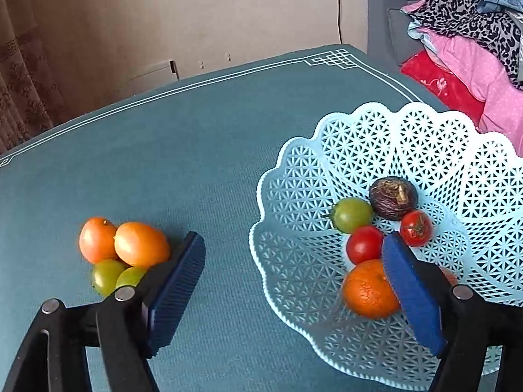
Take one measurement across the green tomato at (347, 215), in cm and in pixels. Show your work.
Actual span ≈ 3.1 cm
Edge pixels: (332, 223), (370, 204)
Span in the image = √((370 - 332)² + (223 - 204)²) = 42 px
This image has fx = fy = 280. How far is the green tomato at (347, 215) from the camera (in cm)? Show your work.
Distance from the camera = focal length × actual span / span in the image = 280 × 3.1 / 42 = 20.7 cm
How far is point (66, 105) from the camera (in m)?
1.046
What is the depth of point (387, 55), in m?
1.481
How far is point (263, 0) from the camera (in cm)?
121.4
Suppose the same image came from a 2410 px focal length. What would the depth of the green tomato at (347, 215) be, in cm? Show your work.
Distance from the camera = focal length × actual span / span in the image = 2410 × 3.1 / 42 = 177.9 cm
